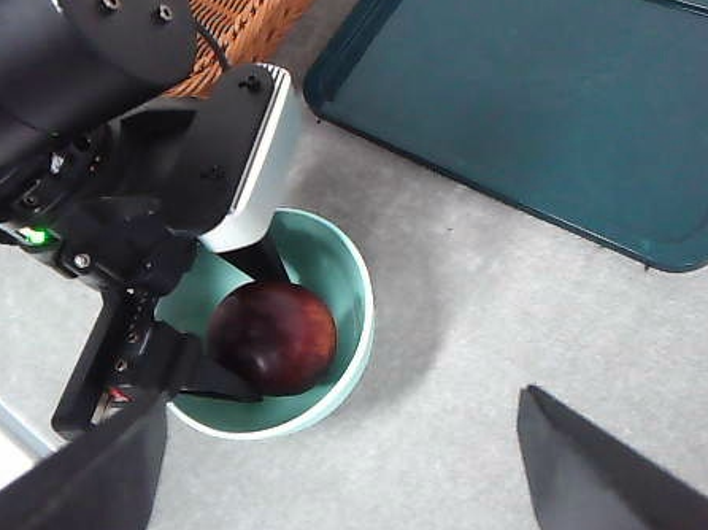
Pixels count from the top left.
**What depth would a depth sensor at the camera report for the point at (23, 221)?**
24.9 centimetres.

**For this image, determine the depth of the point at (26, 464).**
41.9 centimetres.

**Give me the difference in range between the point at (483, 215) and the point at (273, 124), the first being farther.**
15.0 centimetres.

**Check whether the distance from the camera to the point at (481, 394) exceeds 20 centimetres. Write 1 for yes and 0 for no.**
1

